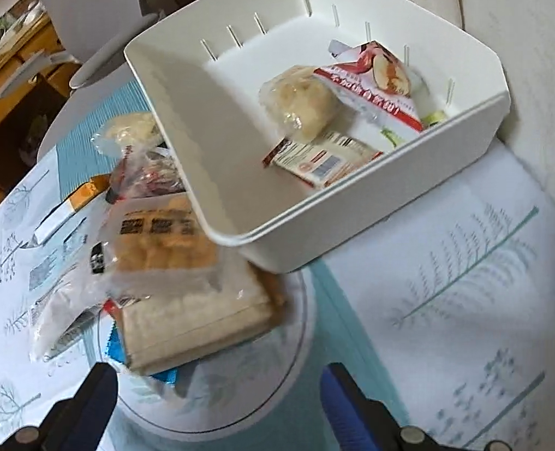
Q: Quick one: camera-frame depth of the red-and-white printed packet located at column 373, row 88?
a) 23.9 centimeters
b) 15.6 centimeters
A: a
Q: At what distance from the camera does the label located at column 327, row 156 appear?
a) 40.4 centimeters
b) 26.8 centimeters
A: b
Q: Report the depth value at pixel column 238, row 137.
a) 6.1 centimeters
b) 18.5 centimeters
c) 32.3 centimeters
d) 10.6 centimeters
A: c
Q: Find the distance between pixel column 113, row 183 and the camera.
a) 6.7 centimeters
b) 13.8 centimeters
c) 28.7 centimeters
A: c
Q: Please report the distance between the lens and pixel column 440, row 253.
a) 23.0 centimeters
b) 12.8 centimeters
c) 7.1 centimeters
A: a
